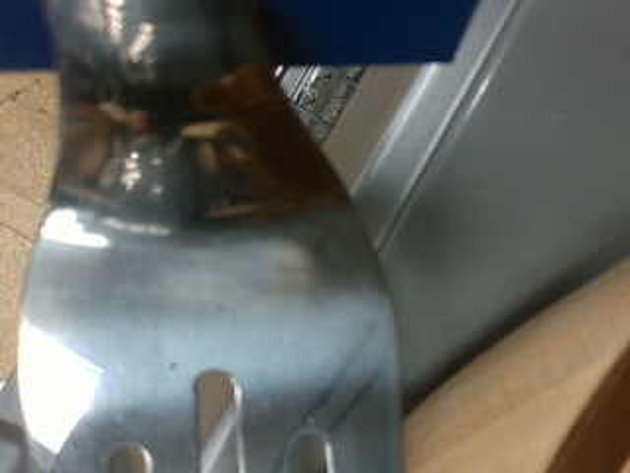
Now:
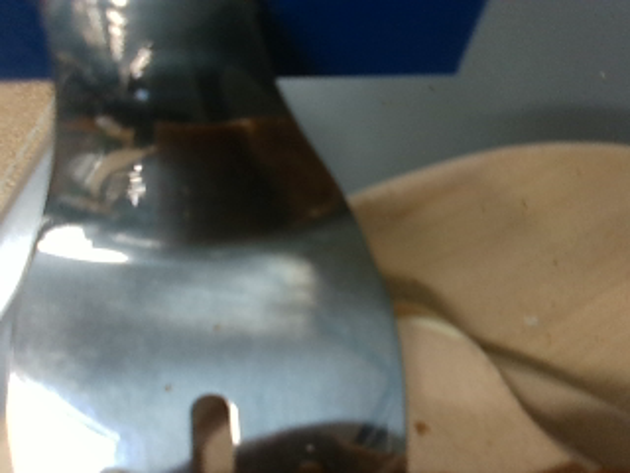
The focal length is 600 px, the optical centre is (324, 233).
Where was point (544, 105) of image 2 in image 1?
out of view
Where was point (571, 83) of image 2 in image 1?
out of view
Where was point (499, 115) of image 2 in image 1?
out of view
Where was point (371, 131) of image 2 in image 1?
out of view
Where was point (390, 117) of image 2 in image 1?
out of view
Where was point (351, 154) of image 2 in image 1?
out of view
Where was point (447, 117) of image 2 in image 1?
out of view
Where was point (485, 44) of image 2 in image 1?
out of view
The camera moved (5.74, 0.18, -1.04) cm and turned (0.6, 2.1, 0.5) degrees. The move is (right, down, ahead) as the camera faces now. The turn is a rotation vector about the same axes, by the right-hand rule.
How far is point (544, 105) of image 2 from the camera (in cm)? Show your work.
In image 1: out of view, so can't triangulate
Estimated depth ≈ 13.1 cm
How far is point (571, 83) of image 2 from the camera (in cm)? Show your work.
In image 1: out of view, so can't triangulate
Estimated depth ≈ 13.2 cm
